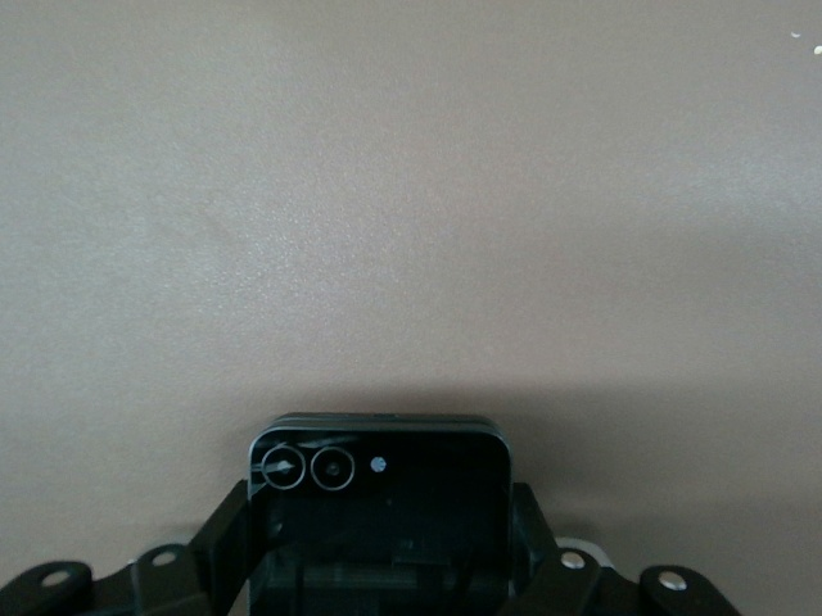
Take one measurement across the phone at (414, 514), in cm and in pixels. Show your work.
Physical span ≈ 6.8 cm
Endpoints: (252, 514), (510, 514)
Span in the image = 510 − 252 = 258 px
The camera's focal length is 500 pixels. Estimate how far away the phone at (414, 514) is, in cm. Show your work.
Depth = focal length × physical span ÷ span in the image = 500 × 6.8 ÷ 258 = 13.2 cm
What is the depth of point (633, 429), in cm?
16.1
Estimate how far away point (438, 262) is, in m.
0.158
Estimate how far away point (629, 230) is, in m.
0.163
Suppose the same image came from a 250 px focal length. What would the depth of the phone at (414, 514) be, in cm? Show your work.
Depth = focal length × physical span ÷ span in the image = 250 × 6.8 ÷ 258 = 6.6 cm
